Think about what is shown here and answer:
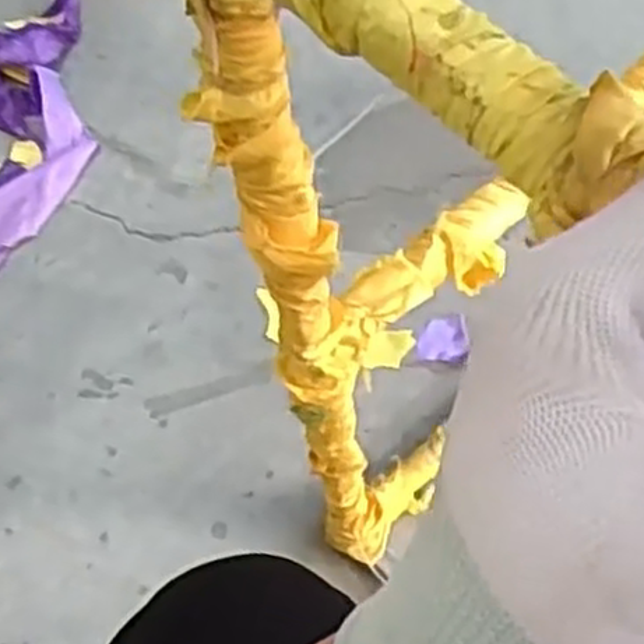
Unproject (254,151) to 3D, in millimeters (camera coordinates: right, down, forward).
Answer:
(-28, -72, 452)

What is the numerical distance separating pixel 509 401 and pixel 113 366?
943mm

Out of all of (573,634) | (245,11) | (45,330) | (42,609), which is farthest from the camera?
(45,330)

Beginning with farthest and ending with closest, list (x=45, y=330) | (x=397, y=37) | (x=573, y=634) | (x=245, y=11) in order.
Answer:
1. (x=45, y=330)
2. (x=245, y=11)
3. (x=397, y=37)
4. (x=573, y=634)

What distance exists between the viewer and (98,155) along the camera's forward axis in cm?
121.1

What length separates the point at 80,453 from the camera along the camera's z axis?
1.01m

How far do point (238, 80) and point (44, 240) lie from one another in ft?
2.55

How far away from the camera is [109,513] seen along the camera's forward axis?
3.288ft

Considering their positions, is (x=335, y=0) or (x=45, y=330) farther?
(x=45, y=330)

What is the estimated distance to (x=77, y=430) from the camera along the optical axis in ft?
3.35

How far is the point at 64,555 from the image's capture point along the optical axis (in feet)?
3.22

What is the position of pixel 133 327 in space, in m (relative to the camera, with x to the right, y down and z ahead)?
(-0.197, 0.007, 1.091)

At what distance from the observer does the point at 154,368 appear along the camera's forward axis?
3.526ft

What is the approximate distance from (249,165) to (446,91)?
177 mm

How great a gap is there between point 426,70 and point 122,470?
30.95 inches

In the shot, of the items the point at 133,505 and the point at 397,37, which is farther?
the point at 133,505

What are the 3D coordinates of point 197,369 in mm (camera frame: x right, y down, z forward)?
(-130, 51, 1085)

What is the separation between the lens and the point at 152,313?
3.609ft

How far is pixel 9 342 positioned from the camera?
1083 mm

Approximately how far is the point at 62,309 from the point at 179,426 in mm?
189

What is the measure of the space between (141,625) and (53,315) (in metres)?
0.66

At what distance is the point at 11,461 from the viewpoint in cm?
102.0
